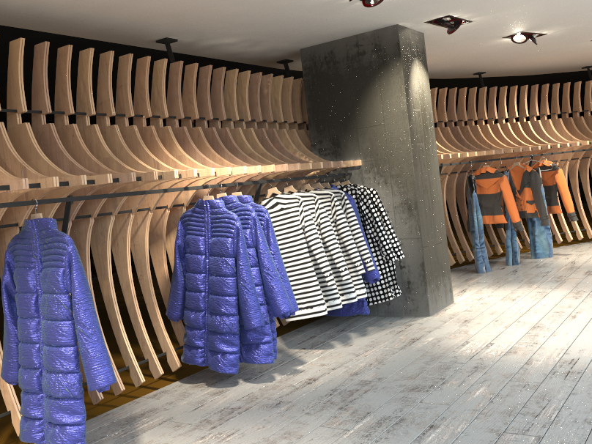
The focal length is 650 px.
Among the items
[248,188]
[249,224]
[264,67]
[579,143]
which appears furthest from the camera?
[579,143]

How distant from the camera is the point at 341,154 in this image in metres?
6.52

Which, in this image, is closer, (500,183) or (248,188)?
(248,188)

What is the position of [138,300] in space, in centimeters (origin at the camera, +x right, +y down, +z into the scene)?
(-228, 113, 954)

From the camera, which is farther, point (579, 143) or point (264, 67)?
point (579, 143)

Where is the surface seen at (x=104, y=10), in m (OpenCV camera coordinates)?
(-1.39, -1.53, 4.64)

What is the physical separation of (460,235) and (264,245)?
16.9 feet

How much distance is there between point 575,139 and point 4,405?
838cm

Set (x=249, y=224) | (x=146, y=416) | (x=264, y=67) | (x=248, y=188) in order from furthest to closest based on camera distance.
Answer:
(x=264, y=67), (x=248, y=188), (x=249, y=224), (x=146, y=416)

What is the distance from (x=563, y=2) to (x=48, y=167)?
4730 millimetres

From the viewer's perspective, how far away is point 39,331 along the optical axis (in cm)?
355

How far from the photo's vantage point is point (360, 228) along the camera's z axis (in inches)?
231

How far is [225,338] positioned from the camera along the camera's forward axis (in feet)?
15.1

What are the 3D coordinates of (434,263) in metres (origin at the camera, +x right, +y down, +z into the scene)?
(1.35, 0.40, 6.35)

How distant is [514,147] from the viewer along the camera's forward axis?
928 cm

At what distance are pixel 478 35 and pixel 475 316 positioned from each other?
3.08 metres

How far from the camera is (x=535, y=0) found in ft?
18.7

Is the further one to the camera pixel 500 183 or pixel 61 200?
pixel 500 183

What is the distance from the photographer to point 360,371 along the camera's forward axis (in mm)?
4680

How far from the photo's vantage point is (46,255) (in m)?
3.49

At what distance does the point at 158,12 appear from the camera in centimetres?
482

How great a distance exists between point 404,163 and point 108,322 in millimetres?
4173

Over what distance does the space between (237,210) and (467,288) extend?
3.69m
